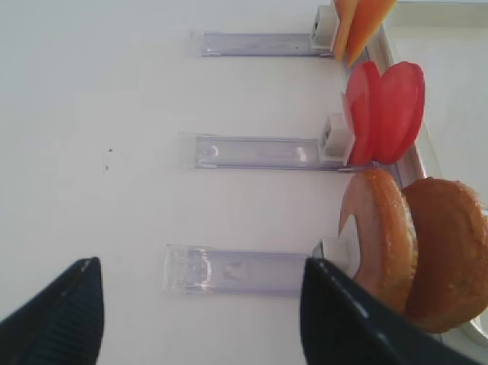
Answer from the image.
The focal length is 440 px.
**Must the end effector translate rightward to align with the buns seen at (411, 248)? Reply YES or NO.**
YES.

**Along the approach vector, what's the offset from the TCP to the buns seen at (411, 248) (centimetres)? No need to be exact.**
Roughly 10 centimetres.

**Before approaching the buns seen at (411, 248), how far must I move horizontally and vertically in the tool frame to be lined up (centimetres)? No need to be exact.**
Right: 11 centimetres, then down: 5 centimetres.

